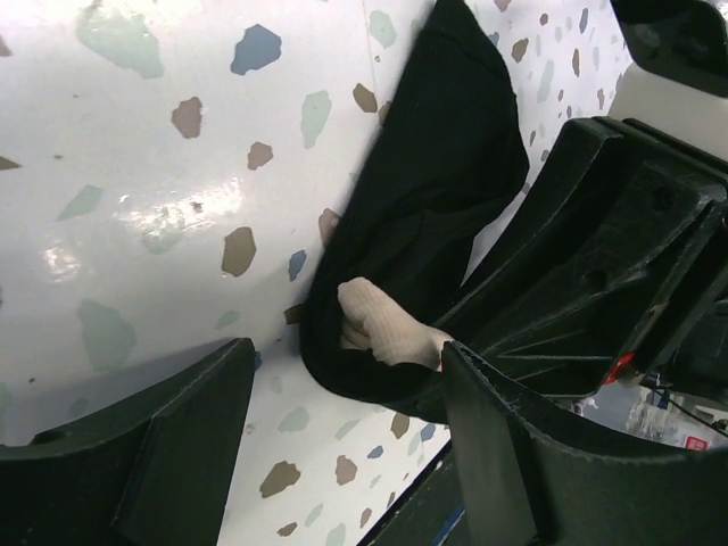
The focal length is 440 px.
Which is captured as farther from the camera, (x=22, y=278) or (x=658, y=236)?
(x=658, y=236)

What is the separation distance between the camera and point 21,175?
9.7 cm

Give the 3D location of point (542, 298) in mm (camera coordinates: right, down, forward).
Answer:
(62, 8, 162)

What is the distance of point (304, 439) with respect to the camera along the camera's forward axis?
7.26 inches

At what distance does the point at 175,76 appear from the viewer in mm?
116

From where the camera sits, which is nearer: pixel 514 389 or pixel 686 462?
pixel 686 462

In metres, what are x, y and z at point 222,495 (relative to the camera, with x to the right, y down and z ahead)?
(-0.039, 0.057, 0.114)

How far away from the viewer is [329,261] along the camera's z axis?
0.555ft

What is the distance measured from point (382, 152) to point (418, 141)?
0.020m

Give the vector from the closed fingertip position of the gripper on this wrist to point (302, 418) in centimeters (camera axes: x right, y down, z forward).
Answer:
(-2.0, 3.3, 3.3)

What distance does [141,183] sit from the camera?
0.116m

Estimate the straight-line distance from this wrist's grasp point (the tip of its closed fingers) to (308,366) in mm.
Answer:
28

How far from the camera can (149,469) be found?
76 millimetres

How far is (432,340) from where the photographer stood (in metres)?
0.152

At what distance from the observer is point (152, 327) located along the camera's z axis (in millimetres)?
127

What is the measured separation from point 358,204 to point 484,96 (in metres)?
0.091

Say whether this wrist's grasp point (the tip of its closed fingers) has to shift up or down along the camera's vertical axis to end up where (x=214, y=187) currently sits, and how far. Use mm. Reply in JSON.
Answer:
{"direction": "up", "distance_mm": 51}

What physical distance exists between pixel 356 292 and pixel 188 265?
0.053 metres

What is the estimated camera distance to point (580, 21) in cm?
28.5

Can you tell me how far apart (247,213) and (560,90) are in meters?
0.241

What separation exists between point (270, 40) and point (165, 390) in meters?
0.104

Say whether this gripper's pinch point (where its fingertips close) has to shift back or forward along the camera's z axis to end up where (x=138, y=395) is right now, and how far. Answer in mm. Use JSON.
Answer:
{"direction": "back", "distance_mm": 55}

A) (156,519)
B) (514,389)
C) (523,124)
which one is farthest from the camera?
(523,124)

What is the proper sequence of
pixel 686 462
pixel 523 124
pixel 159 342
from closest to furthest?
pixel 686 462, pixel 159 342, pixel 523 124

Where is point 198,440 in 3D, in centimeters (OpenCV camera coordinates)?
(-3.8, 3.7, 9.8)

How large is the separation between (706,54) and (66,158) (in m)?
0.185

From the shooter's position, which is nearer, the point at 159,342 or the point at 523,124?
the point at 159,342
